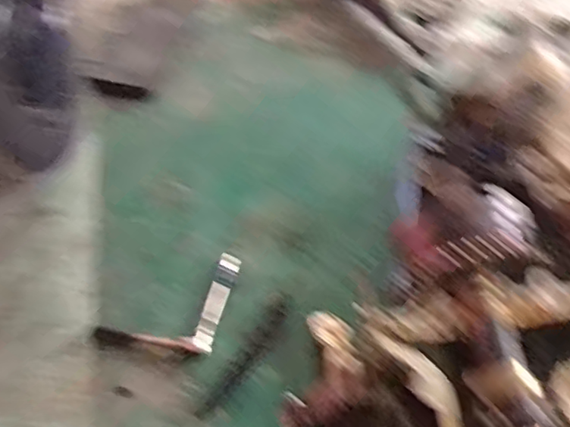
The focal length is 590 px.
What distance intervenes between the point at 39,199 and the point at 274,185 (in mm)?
483

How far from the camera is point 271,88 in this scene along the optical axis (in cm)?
123.1

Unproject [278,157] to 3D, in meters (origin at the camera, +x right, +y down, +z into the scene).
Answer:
(-0.014, -0.125, 1.299)

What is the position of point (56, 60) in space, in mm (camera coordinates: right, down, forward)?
(-431, -289, 1129)

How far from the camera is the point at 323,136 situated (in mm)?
1303

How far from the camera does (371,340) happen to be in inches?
13.64

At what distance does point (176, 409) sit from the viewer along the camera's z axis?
90.9 cm

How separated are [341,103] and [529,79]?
1.427 feet

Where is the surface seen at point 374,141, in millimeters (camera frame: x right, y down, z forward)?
(201, -163, 1314)

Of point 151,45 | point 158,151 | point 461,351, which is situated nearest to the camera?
point 461,351

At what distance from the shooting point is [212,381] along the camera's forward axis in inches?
36.48

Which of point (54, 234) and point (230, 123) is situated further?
point (230, 123)

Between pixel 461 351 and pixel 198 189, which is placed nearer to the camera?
pixel 461 351

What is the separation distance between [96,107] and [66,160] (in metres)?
0.119

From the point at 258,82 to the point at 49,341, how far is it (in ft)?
2.075

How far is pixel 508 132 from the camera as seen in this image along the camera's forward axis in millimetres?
936

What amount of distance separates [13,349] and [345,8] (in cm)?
94.5

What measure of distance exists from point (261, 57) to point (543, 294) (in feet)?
3.083

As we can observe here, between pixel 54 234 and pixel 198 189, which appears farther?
pixel 198 189

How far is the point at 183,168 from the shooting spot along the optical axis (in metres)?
1.241

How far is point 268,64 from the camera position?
3.954 ft

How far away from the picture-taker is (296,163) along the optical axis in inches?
51.83

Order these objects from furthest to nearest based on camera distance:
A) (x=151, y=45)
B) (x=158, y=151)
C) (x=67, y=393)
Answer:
(x=151, y=45)
(x=158, y=151)
(x=67, y=393)
